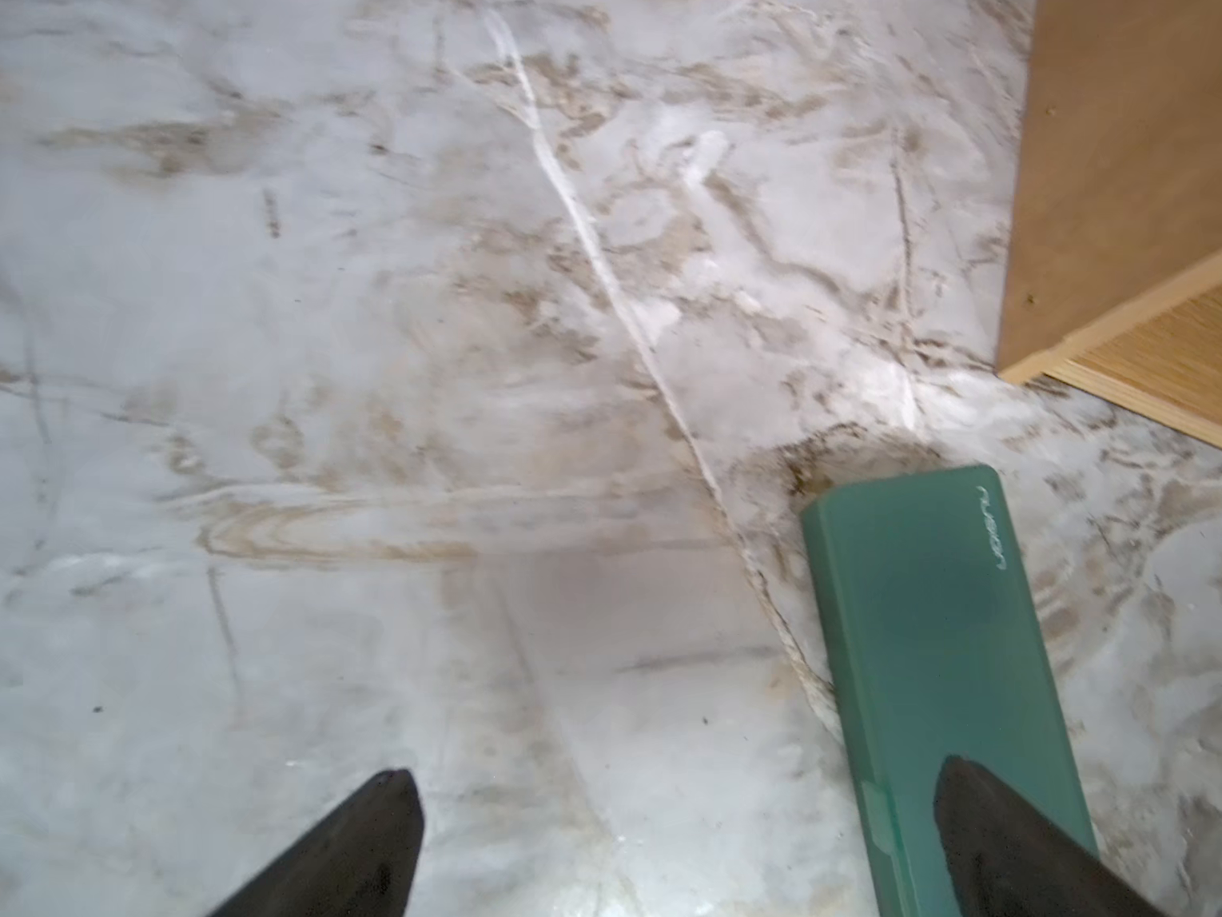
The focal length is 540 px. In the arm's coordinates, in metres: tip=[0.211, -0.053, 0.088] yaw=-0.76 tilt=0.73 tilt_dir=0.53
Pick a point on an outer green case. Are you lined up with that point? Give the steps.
Outer green case: pixel (936, 647)
Spot straight below the gripper: (618, 714)
Offset right in the picture: about 0.098 m
Offset up in the picture: about 0.020 m
Picture right, in the arm's axes = (cos(yaw), sin(yaw)) = (cos(-0.76), sin(-0.76)) = (0.725, -0.689)
Picture up, in the arm's axes = (-sin(yaw), cos(yaw)) = (0.689, 0.725)
Move = offset right * picture right + offset up * picture up = 0.098 * (0.725, -0.689) + 0.020 * (0.689, 0.725) = (0.085, -0.053) m
New position = tip + move = (0.211, -0.053) + (0.085, -0.053) = (0.296, -0.106) m
Distance to move = sqrt(0.085^2 + (-0.053)^2) = 0.100 m
Lined up (within 0.02 m)? 0.100 >= 0.02, so no
